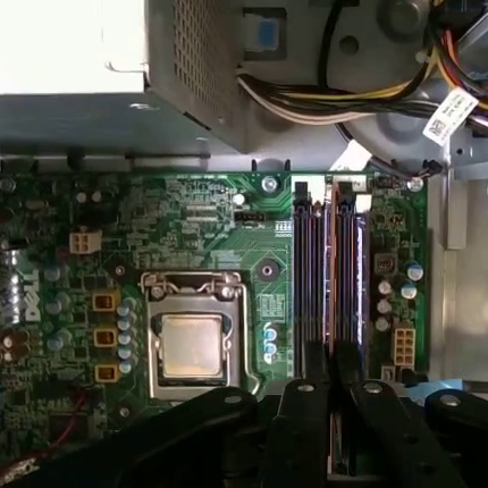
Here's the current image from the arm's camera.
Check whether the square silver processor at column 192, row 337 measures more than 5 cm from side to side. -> no
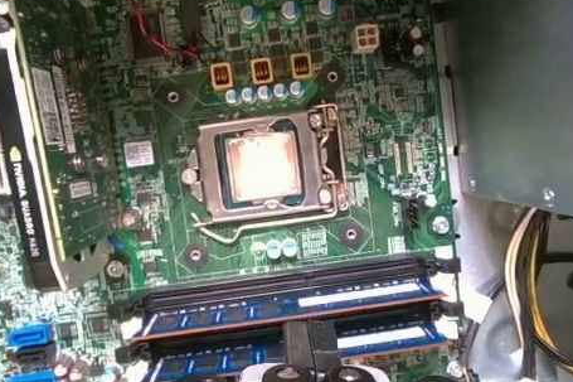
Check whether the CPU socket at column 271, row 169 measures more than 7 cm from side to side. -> no
